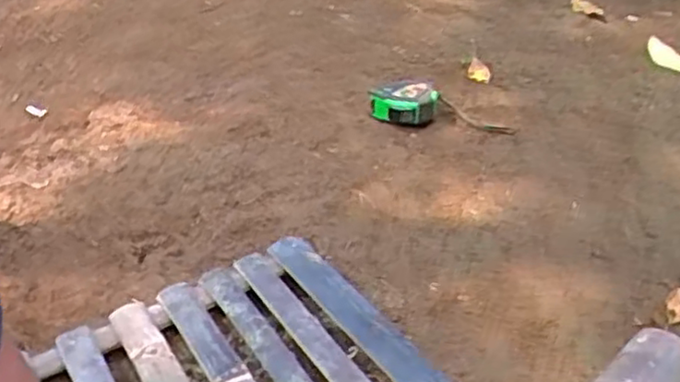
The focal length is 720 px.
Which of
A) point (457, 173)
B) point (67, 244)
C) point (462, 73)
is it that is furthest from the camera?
point (462, 73)

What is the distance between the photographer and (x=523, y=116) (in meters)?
0.942

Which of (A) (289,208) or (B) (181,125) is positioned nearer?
(A) (289,208)

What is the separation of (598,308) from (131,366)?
41.4 cm

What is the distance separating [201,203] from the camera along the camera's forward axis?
30.30 inches

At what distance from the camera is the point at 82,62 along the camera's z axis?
105.7 cm

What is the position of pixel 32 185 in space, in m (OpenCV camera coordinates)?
(-0.339, -0.007, 0.791)

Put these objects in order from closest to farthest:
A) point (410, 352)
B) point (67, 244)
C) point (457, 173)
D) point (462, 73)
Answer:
point (410, 352) → point (67, 244) → point (457, 173) → point (462, 73)

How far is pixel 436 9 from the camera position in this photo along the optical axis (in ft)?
4.056

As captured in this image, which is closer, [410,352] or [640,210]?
[410,352]

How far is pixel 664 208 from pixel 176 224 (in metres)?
0.525

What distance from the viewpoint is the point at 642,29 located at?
3.775 ft

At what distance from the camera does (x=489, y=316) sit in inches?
25.55

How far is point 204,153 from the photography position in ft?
2.778

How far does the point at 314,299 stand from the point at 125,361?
0.163m

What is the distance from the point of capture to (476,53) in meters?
1.053

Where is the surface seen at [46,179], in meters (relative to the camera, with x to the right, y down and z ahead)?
(-0.326, -0.013, 0.798)

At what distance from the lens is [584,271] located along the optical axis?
0.706 m

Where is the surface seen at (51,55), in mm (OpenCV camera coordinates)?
(-433, -203, 1076)

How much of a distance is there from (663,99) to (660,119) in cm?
6.3

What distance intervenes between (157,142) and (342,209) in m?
0.252

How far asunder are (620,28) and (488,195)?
53.7 cm

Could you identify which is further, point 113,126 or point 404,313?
point 113,126
